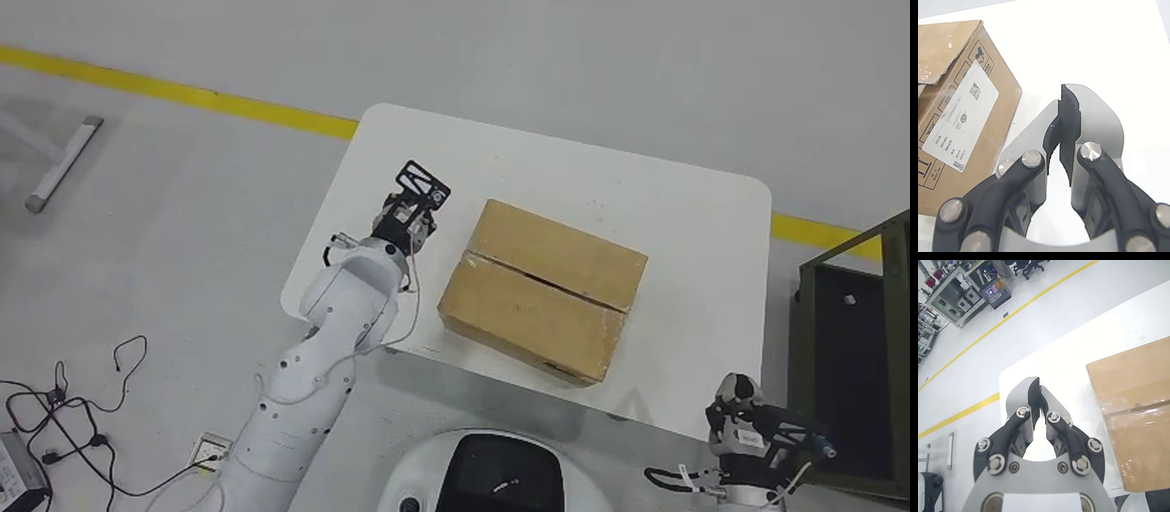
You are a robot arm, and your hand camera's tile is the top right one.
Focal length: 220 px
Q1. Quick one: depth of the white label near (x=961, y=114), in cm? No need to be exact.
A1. Maybe 29cm.

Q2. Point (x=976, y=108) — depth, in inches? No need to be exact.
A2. Estimated at 12in.

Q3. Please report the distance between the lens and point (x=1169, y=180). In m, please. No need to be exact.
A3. It's 0.28m away.

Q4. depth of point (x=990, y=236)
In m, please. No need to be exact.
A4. It's 0.07m away.

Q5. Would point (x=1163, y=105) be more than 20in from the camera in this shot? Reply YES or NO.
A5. NO

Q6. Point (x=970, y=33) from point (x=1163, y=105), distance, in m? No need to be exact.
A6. I'd say 0.30m.

